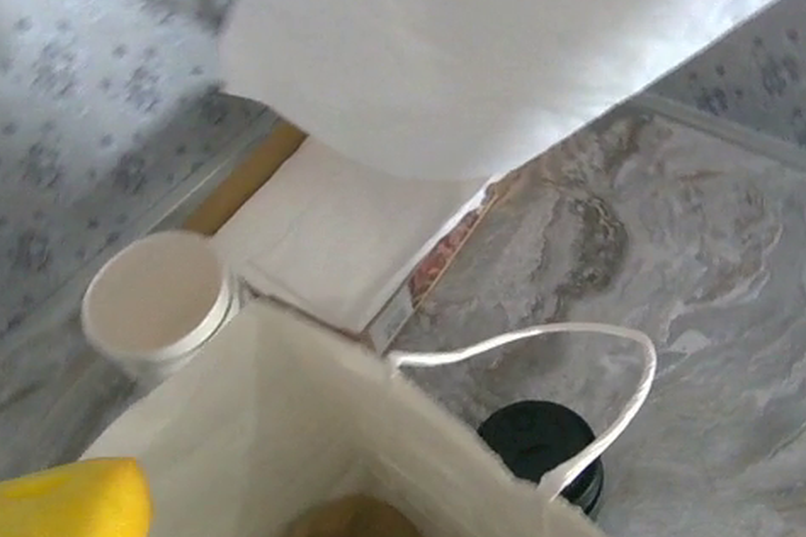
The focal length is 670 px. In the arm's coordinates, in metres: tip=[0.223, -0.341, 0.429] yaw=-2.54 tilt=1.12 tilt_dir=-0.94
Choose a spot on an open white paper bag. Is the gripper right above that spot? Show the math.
Open white paper bag: pixel (261, 434)
Where the gripper would land: below the image
Gap right in the image ≈ -0.123 m
Gap up in the image ≈ 0.103 m
Image right, in the arm's axes = (cos(yaw), sin(yaw)) = (cos(-2.54), sin(-2.54)) = (-0.824, -0.566)
Image up, in the arm's axes = (-sin(yaw), cos(yaw)) = (0.566, -0.824)
Move = gap right · image right + gap up · image up = -0.123 · (-0.824, -0.566) + 0.103 · (0.566, -0.824) = (0.160, -0.015) m
New position = tip + move = (0.223, -0.341) + (0.160, -0.015) = (0.383, -0.356) m
Distance to move = √(0.160² + (-0.015)²) = 0.161 m
Lined up (within 0.02 m)? 0.161 ≥ 0.02, so no
